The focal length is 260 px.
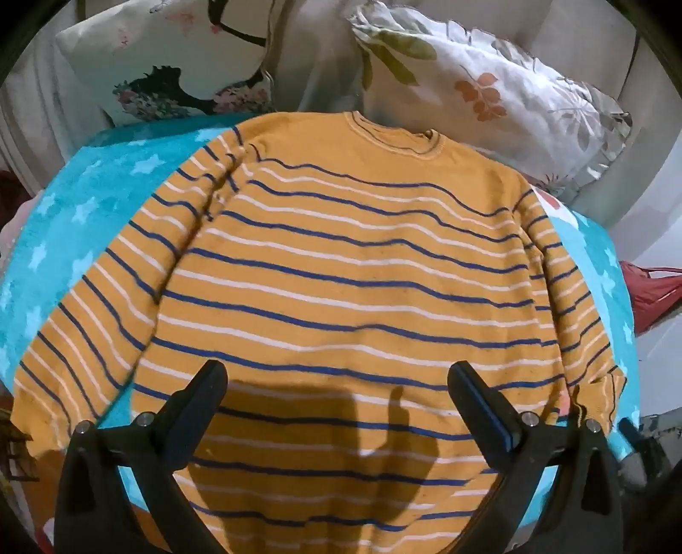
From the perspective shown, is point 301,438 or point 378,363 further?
point 378,363

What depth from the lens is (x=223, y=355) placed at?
0.173 metres

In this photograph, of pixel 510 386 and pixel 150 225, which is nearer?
pixel 510 386

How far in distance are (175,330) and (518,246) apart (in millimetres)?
346

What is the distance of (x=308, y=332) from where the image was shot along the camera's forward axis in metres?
0.191

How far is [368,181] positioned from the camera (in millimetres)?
268

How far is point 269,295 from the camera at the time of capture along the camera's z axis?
199 millimetres

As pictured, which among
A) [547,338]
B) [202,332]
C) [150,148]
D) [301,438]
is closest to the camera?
[301,438]

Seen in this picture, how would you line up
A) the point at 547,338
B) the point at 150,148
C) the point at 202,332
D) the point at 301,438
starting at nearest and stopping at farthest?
the point at 301,438 → the point at 202,332 → the point at 547,338 → the point at 150,148

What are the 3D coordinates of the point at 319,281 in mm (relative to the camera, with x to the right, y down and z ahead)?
(-15, -4, 210)

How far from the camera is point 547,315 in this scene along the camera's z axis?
0.225 meters

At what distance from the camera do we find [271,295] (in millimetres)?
199

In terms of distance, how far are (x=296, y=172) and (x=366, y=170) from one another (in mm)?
79

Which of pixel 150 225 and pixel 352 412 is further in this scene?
pixel 150 225

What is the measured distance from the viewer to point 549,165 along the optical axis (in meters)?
0.298

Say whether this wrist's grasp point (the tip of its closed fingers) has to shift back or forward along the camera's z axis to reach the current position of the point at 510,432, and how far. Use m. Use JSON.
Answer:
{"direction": "back", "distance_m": 0.072}

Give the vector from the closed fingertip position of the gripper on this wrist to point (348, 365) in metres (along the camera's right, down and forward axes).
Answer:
(0.007, 0.021, 0.049)

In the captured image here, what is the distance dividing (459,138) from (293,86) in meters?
0.279

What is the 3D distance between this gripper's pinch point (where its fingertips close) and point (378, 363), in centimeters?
6.3

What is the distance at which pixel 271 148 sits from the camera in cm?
27.8

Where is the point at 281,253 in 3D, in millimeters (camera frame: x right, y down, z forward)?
(-48, -27, 216)

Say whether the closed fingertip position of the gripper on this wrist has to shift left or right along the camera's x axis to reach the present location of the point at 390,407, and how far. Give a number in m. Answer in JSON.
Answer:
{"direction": "right", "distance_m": 0.038}

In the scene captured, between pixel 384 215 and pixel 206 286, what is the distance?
0.574ft

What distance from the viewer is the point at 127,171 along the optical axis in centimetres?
25.6

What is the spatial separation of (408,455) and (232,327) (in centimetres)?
16.2

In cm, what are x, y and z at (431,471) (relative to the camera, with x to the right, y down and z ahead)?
(7.0, 13.9, 15.2)
